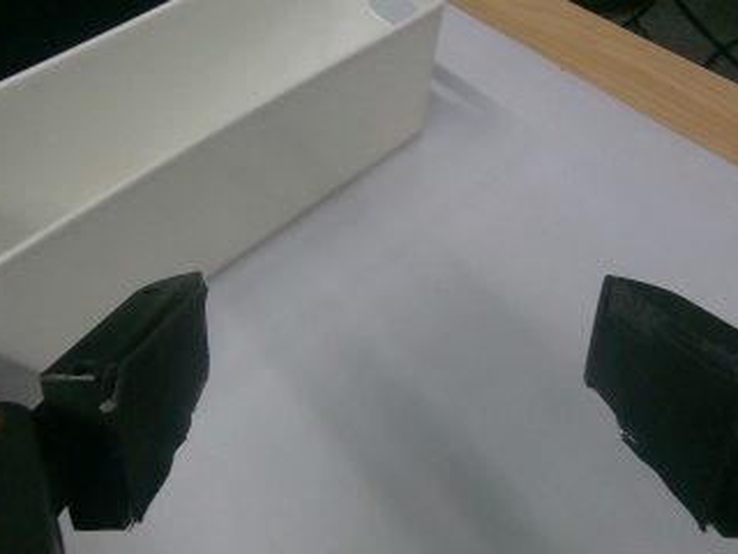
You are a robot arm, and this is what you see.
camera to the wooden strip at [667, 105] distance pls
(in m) Depth: 0.364 m.
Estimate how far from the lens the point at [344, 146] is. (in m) About 0.273 m from the camera.
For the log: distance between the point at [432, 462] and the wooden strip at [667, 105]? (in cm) Roughly 30.8 cm in a straight line.
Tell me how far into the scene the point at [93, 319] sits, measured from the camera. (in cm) I'd estimate 22.8 cm.
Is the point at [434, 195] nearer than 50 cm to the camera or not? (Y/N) Y
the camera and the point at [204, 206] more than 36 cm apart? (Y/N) N
